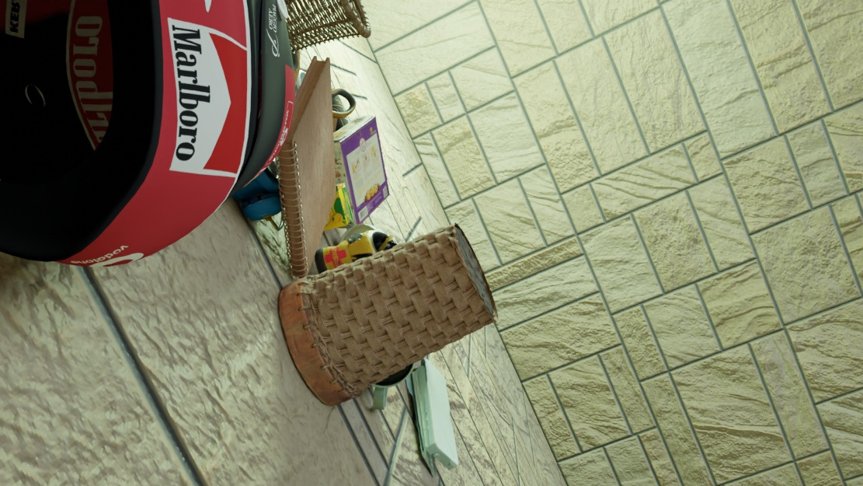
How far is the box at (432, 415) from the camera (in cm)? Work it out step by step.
Endpoints: (424, 359), (445, 467)
True size ≈ 17.8 cm
Size in the image = √((445 - 424)² + (467 - 359)²) = 110 px
Focal length ≈ 710 px
Depth = focal length · true size / size in the image = 710 · 17.8 / 110 = 114.9 cm
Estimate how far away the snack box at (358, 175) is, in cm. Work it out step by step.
Endpoints: (350, 122), (368, 218)
True size ≈ 16.1 cm
Size in the image = √((368 - 350)² + (218 - 122)²) = 98 px
Depth = focal length · true size / size in the image = 710 · 16.1 / 98 = 116.6 cm
